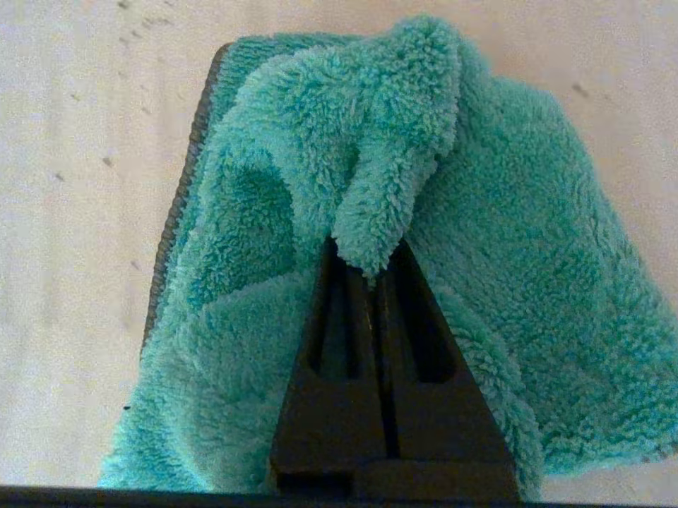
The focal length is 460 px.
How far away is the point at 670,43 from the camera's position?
17.0 centimetres

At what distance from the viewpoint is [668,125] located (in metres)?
0.167

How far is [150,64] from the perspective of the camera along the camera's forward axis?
0.185m

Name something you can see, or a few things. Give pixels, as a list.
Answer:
- fluffy teal cloth [506, 267]

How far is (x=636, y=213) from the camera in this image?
0.539 ft

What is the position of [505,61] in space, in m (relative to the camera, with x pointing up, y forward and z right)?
(0.075, 0.179, 0.064)

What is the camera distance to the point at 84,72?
0.609 feet

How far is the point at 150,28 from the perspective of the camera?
0.190 m

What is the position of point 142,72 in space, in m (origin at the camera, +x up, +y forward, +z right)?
(0.074, 0.185, -0.080)

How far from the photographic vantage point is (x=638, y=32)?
17.2 centimetres

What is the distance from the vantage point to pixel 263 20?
0.188 metres
